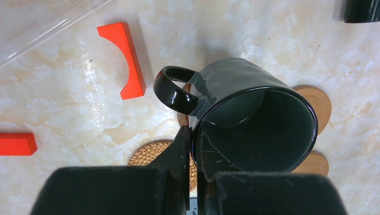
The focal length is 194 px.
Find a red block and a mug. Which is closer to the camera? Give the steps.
Red block: at (17, 143), depth ≈ 22.8 cm
Mug: at (251, 120), depth ≈ 19.9 cm
Compare the depths: 19.9 < 22.8
Closer: mug
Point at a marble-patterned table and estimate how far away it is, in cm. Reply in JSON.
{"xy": [67, 103], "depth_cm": 22.9}
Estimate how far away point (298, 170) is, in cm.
30.5
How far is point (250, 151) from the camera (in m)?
0.172
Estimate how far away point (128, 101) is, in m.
0.236
